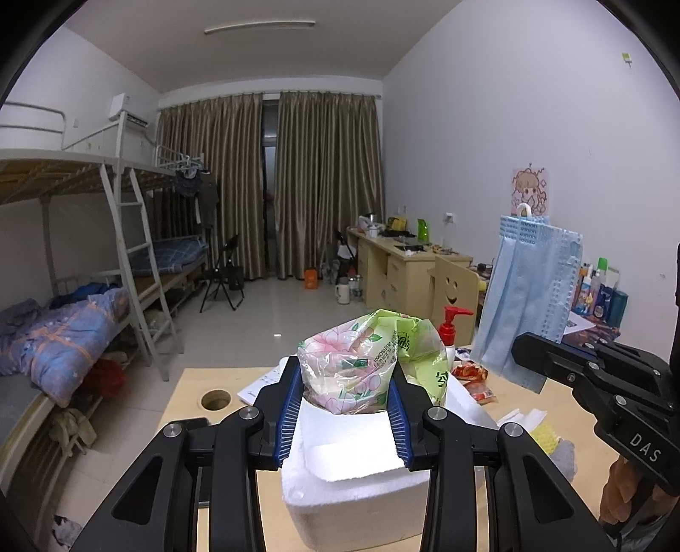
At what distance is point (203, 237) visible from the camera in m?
3.05

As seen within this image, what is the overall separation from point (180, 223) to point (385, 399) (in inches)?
151.08

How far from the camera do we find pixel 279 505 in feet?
0.75

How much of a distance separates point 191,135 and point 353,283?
2992mm

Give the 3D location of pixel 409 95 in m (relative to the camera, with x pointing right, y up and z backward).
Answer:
(0.761, 2.253, -2.246)

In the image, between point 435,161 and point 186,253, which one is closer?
point 435,161

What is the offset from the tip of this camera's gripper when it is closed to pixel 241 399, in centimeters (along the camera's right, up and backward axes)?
(-17.1, -14.2, -26.7)

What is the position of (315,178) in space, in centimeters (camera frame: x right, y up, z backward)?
(-35.2, 153.6, -319.1)

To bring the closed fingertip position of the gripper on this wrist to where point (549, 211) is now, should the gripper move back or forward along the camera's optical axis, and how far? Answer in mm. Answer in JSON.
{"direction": "forward", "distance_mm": 859}

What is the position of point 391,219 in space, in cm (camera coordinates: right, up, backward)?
(56.3, 86.3, -285.0)

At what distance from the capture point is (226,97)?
256.0 centimetres

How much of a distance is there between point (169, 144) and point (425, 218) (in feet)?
11.47

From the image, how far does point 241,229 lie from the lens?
3.24 metres

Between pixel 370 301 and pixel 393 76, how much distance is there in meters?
2.99

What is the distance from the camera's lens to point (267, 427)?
2.79 inches

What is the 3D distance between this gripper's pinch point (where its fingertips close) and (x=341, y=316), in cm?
232.7

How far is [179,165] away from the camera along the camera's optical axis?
208.6 cm

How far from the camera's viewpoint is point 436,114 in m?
1.85

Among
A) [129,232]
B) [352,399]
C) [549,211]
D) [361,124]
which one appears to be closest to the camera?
[352,399]

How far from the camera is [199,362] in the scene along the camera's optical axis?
64.66 inches

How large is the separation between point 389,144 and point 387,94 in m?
0.80

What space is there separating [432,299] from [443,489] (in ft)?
4.37

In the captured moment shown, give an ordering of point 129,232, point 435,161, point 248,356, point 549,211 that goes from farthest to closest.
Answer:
point 129,232 > point 435,161 > point 248,356 > point 549,211

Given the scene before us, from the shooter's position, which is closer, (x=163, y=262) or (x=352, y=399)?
(x=352, y=399)

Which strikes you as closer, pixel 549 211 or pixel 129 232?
pixel 549 211

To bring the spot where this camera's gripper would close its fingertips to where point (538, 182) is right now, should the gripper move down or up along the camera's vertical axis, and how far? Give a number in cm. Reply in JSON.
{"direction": "up", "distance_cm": 64.5}

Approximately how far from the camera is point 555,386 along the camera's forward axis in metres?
0.40
